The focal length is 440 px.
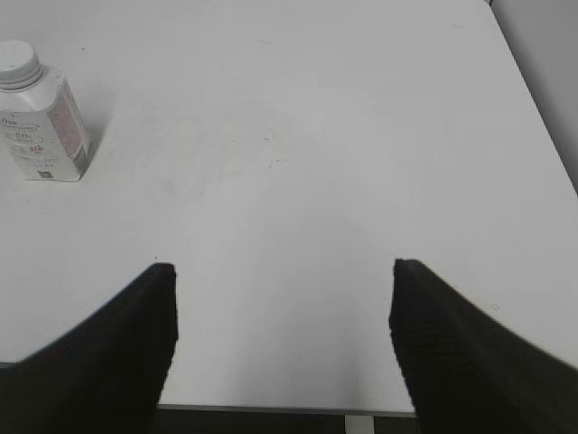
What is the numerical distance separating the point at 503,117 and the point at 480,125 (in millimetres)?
34

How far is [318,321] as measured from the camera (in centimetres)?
35.8

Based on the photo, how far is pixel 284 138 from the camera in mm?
480

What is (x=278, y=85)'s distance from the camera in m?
0.532

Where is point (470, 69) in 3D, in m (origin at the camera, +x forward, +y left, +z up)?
(0.573, -0.231, 0.169)

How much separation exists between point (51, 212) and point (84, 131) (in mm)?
82

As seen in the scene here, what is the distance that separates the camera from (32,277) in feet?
1.203

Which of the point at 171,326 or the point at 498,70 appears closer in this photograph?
the point at 171,326

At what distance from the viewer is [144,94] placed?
50.9 cm

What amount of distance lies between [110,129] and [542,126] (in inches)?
19.04

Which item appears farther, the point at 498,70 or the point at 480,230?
the point at 498,70

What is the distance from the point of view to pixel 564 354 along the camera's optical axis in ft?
1.166

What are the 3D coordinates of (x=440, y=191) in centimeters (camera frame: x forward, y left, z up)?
(44.9, -15.1, 0.9)

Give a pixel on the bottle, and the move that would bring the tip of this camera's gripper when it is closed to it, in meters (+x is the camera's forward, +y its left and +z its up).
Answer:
(40, 127), offset (0.249, 0.207, 0.086)

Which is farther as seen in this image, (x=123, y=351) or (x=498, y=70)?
(x=498, y=70)

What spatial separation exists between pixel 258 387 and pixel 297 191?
18.6cm

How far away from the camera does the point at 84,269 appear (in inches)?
14.69

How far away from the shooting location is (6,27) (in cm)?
56.7
